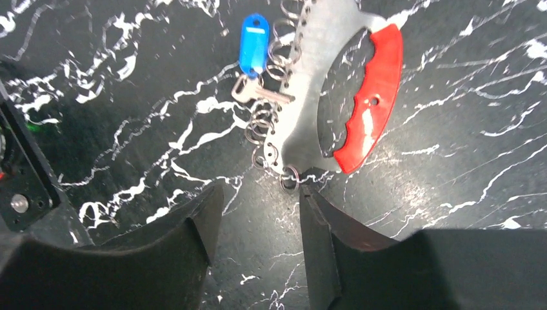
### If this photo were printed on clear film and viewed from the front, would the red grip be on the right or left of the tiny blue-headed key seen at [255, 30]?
right

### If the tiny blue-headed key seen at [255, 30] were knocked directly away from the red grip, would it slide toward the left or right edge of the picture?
left

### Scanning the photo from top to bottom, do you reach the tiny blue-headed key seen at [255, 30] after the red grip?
no

